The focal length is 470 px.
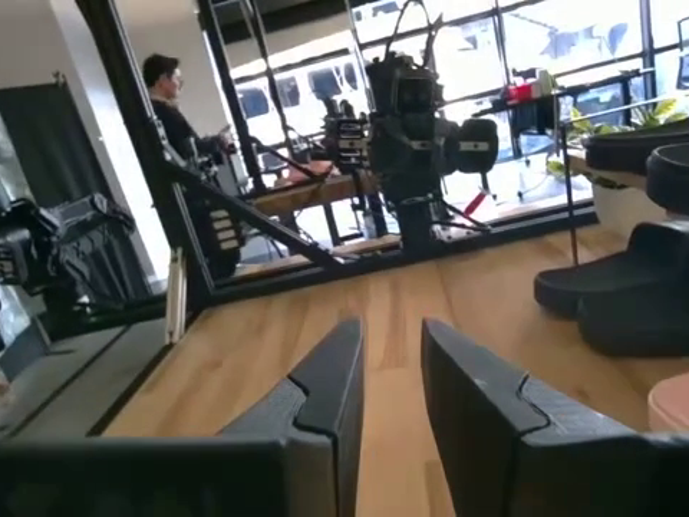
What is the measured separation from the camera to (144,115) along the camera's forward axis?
2.216 feet

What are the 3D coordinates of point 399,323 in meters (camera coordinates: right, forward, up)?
(0.065, 0.542, -0.076)

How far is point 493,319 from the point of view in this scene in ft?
1.640

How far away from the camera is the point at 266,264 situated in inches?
33.50

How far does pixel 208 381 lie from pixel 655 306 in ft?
1.501

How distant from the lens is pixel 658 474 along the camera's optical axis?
0.036 m

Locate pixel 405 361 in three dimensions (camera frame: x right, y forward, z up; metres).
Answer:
(0.062, 0.466, -0.103)

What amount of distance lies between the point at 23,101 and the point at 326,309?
3.573 meters

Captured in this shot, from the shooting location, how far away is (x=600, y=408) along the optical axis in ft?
1.113

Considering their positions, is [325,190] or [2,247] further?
[325,190]

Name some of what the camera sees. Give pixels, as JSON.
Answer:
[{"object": "person", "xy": [167, 86]}]

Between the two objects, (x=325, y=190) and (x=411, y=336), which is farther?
(x=325, y=190)

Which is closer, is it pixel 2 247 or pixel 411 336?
pixel 411 336

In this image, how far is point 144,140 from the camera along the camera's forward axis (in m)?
0.686

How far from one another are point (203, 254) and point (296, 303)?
19.0cm

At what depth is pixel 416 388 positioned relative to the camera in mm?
418

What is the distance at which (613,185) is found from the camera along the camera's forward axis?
592mm

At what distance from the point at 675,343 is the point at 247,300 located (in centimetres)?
57.6
